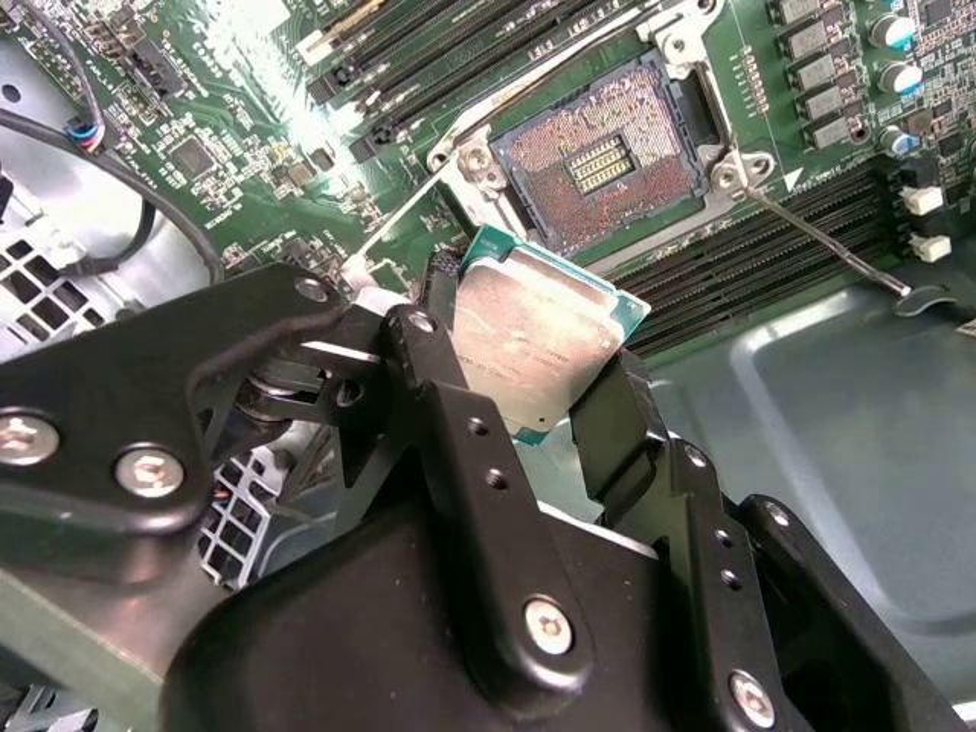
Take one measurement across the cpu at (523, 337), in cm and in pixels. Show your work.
Actual span ≈ 4.0 cm
Endpoints: (456, 300), (594, 377)
Span in the image = sqrt((594 - 456)^2 + (377 - 300)^2) = 158 px
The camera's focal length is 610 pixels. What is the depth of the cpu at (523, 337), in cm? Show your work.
Distance from the camera = focal length * actual span / span in the image = 610 * 4.0 / 158 = 15.4 cm
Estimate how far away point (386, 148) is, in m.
0.205
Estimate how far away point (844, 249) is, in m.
0.219
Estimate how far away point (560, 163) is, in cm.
20.4
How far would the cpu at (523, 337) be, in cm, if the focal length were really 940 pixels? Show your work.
Distance from the camera = focal length * actual span / span in the image = 940 * 4.0 / 158 = 23.8 cm
